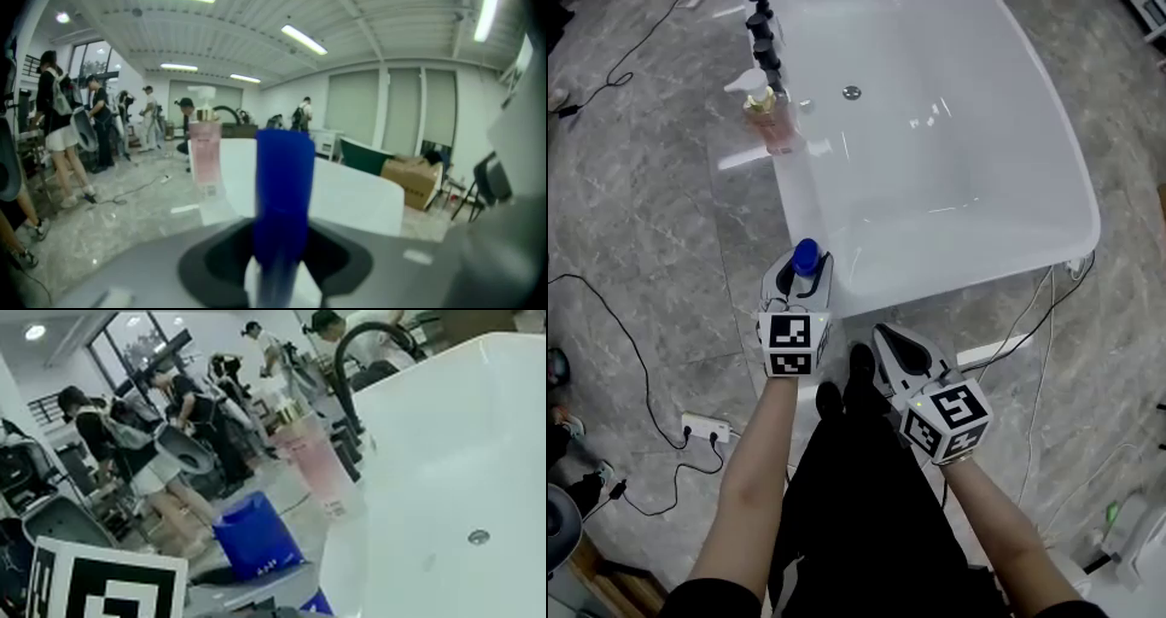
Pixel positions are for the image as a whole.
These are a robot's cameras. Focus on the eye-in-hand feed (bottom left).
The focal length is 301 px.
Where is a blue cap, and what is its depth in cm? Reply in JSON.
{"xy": [258, 534], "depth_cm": 22.8}
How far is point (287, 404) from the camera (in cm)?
43.0
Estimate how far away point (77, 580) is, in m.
0.119
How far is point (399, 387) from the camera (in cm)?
128.0
